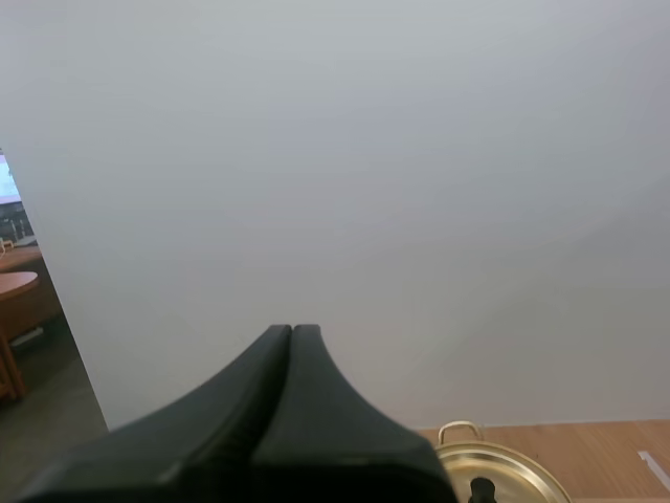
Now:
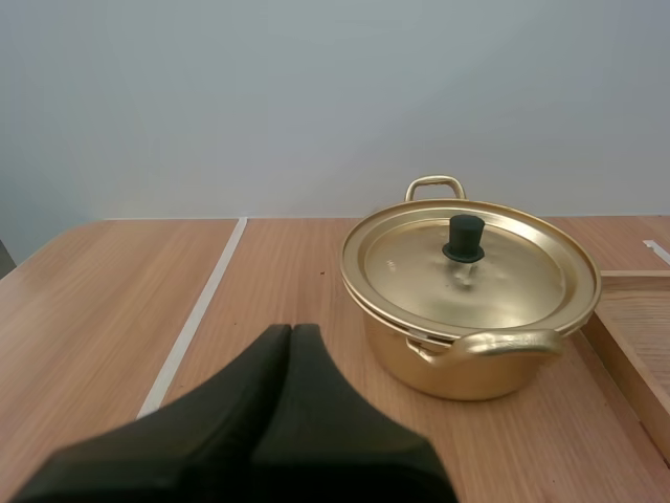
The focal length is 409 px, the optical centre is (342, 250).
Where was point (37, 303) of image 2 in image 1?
out of view
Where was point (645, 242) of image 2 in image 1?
[640, 454]
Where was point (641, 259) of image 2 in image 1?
[636, 473]
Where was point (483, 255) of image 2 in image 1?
out of view
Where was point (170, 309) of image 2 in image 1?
out of view
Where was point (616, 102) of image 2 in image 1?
[589, 342]
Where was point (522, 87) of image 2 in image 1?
[516, 336]
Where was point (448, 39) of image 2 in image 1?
[457, 310]
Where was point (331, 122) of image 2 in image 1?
[376, 364]
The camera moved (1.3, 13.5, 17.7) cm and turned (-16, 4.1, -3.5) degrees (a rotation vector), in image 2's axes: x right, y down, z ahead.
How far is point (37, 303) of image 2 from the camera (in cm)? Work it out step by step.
In image 1: out of view, so can't triangulate
Estimated depth ≈ 37.3 cm
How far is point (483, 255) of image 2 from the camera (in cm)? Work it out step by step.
In image 1: out of view, so can't triangulate
Estimated depth ≈ 27.3 cm
